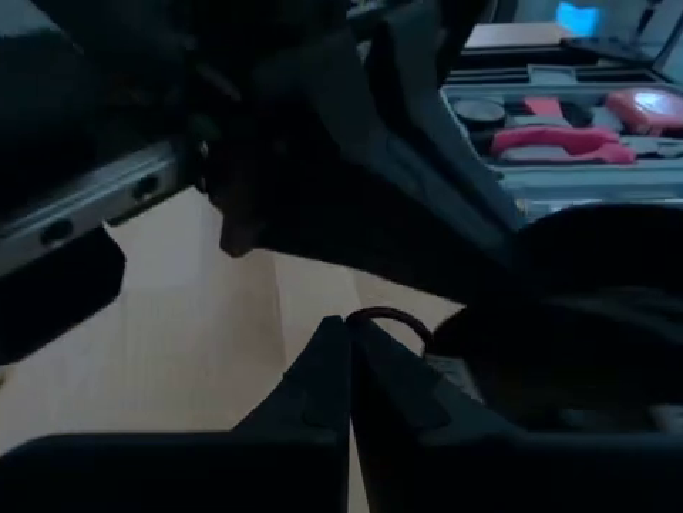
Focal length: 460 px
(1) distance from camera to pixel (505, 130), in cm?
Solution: 35cm.
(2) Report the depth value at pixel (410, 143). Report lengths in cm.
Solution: 12cm.
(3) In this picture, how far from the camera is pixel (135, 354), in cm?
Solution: 22cm.
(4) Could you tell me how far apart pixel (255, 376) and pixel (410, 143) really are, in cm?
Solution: 14cm.
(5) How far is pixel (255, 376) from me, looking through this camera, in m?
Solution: 0.22m.
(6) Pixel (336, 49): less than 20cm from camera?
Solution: Yes.
